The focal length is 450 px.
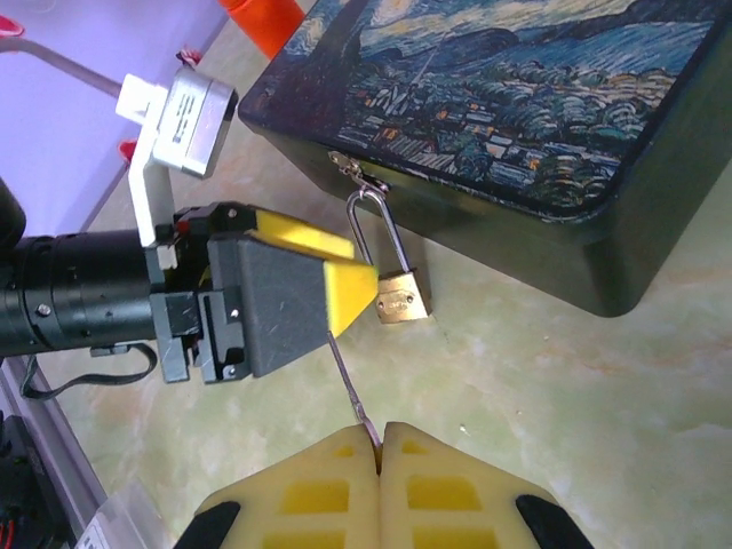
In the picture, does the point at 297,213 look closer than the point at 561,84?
No

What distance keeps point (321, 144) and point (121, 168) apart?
0.589 meters

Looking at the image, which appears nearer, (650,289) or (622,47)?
(622,47)

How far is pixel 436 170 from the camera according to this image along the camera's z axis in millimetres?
166

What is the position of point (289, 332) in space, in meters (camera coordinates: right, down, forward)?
(-0.033, 0.024, 0.186)

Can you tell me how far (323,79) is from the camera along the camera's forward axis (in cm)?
24.3

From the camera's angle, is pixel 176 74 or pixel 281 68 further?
pixel 281 68

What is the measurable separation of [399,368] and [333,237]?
0.286 feet

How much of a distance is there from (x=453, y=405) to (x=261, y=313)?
0.101 m

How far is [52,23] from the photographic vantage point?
58.1 centimetres

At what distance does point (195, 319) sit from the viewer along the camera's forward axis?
18.2 centimetres

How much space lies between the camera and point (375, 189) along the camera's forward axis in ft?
0.713

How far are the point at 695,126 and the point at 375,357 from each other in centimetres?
17.5

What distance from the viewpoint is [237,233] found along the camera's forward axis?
182 mm

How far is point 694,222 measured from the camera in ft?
0.619

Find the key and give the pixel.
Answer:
(352,390)

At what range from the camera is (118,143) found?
666 mm

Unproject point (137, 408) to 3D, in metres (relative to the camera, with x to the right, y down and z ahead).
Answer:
(-0.184, 0.106, 0.352)
